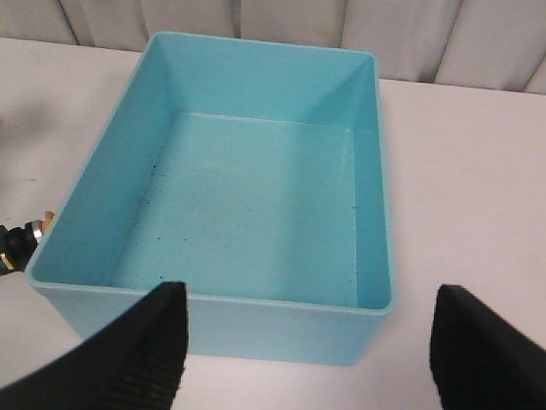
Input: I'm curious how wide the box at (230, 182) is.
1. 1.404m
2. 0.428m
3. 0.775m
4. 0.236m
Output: 4
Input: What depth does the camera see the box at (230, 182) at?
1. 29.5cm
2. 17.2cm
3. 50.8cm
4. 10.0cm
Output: 3
